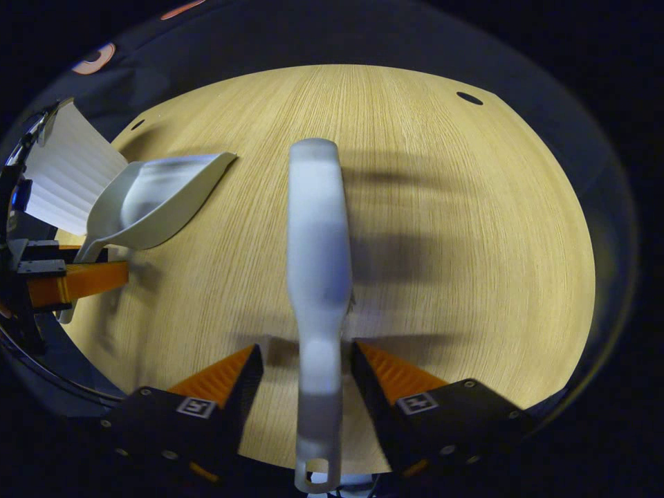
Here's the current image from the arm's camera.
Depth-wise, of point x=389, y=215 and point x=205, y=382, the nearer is point x=205, y=382.
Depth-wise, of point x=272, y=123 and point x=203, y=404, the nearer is point x=203, y=404.
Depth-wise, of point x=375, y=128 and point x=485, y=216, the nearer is point x=485, y=216.
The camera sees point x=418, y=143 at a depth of 22cm.
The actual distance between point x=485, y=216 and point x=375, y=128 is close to 16cm.
